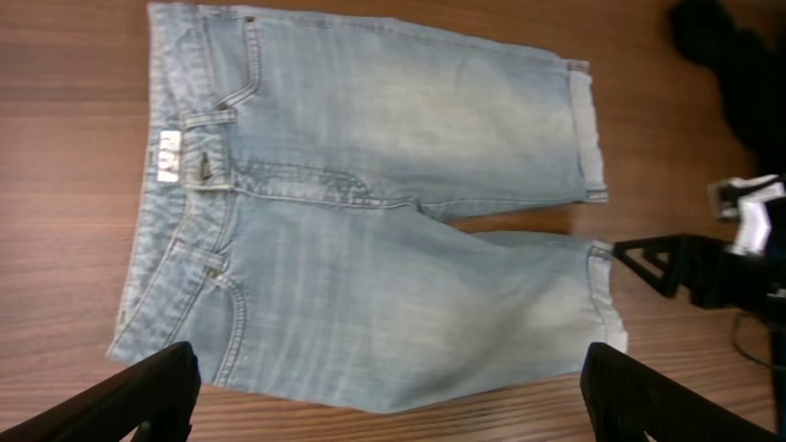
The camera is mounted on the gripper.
The denim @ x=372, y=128 is at a depth of 0.45 m.
To line up with the denim, the gripper must shift left.
